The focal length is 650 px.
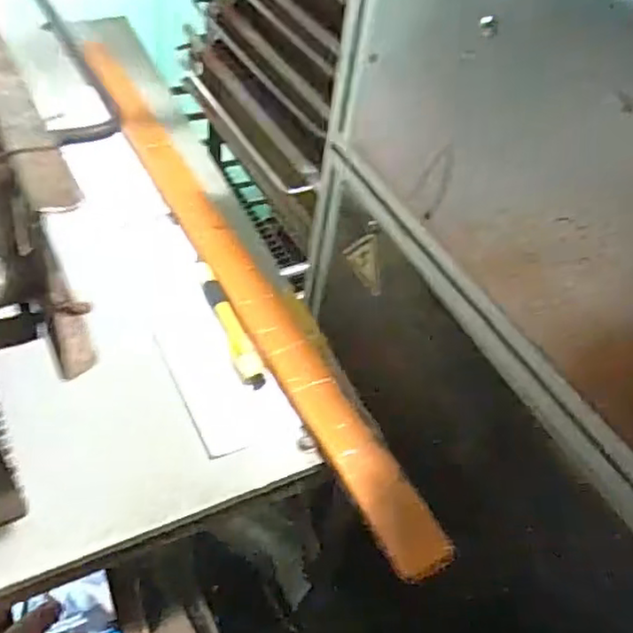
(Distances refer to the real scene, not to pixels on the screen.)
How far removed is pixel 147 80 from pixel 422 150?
15.12 inches

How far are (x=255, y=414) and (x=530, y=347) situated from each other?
0.559 ft

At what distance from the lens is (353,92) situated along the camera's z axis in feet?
1.44

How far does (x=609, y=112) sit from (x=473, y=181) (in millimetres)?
94

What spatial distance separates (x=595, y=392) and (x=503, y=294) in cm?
7.2

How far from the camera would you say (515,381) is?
368 mm

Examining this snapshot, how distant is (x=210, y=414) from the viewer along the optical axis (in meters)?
0.41

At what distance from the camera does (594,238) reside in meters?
0.30

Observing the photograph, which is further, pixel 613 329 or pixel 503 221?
pixel 503 221

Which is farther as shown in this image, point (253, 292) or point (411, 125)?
point (253, 292)

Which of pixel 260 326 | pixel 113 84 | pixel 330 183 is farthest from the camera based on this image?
pixel 113 84

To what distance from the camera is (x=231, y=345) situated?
43.4 cm

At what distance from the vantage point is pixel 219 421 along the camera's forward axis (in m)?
0.41

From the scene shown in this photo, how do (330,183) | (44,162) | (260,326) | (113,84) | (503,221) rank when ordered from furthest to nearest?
(113,84) → (330,183) → (260,326) → (503,221) → (44,162)

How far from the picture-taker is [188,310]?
0.46 meters

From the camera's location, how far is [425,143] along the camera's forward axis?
1.271ft

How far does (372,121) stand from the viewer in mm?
427

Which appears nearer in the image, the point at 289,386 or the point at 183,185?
the point at 289,386

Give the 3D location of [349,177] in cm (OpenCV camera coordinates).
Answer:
(2.4, -10.2, 47.5)

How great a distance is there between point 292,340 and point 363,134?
14.8 centimetres

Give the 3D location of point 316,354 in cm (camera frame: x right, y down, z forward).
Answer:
(0.0, 2.5, 42.8)

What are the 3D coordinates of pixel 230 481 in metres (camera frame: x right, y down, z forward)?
(-0.050, 0.096, 0.378)

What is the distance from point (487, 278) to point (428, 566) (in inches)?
6.29
